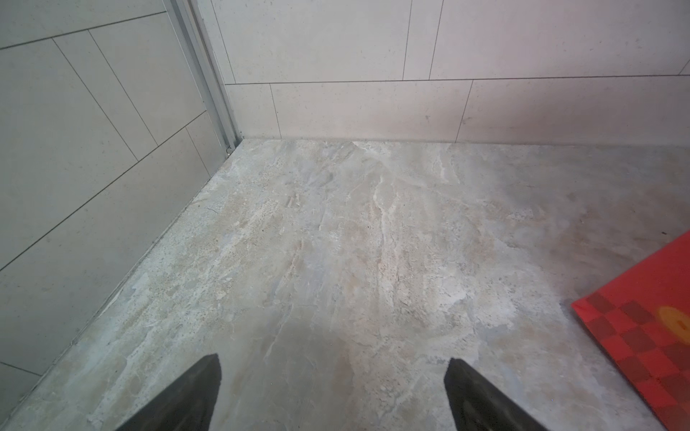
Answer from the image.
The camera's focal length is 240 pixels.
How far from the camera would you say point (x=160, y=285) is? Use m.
I'd say 0.234 m.
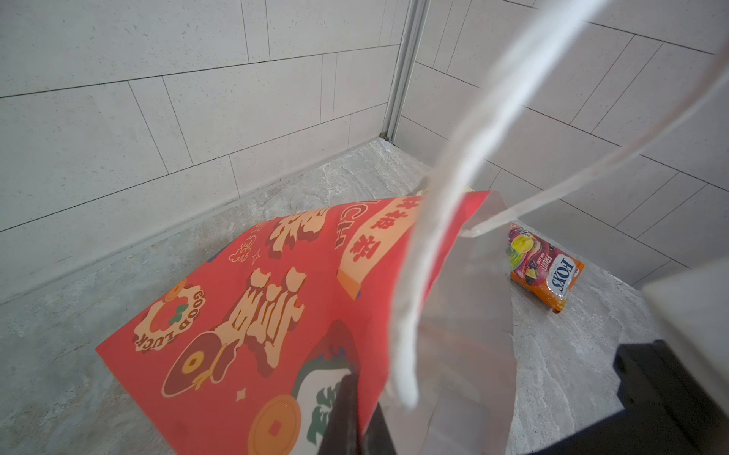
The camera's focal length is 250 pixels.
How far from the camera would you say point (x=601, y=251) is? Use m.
I'd say 0.563 m.
